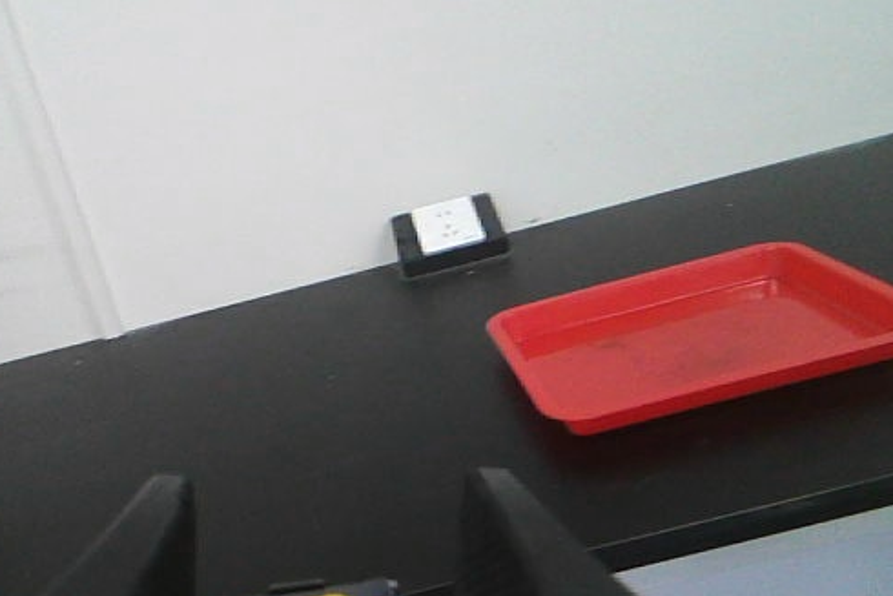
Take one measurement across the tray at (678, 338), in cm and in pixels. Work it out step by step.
Physical size ≈ 33.4 cm
Opposite edges: (517, 379), (892, 285)
Size in the image = √((892 - 517)² + (379 - 285)²) = 387 px
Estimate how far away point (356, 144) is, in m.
1.257
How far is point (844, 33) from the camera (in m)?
1.247
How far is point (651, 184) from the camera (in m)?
1.303
